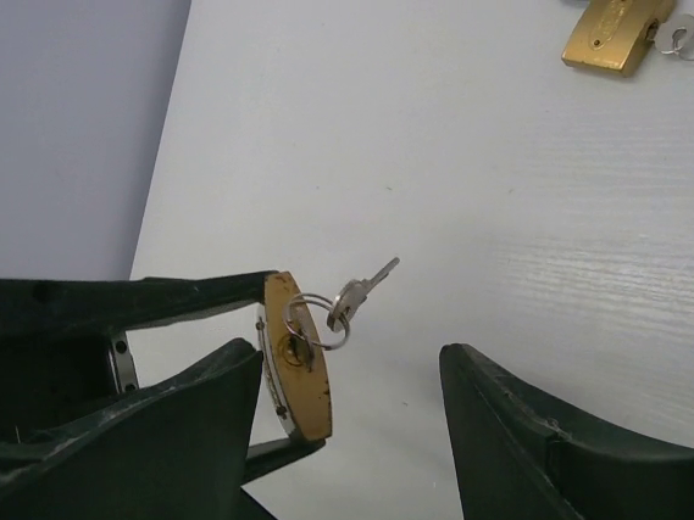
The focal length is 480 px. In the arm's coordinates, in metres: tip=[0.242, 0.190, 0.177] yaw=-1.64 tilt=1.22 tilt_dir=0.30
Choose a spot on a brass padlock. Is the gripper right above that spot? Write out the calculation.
Brass padlock: pixel (612, 35)
Going straight down, the gripper lands at: (565, 366)
Error right in the image ≈ 0.046 m
Error up in the image ≈ 0.181 m
Image right, in the arm's axes = (cos(yaw), sin(yaw)) = (cos(-1.64), sin(-1.64)) = (-0.069, -0.998)
Image up, in the arm's axes = (-sin(yaw), cos(yaw)) = (0.998, -0.069)
Move = error right × image right + error up × image up = 0.046 × (-0.069, -0.998) + 0.181 × (0.998, -0.069) = (0.177, -0.058) m
New position = tip + move = (0.242, 0.190) + (0.177, -0.058) = (0.419, 0.132) m
Distance to move = √(0.177² + (-0.058)²) = 0.186 m
Lined up (within 0.02 m)? 0.186 ≥ 0.02, so no
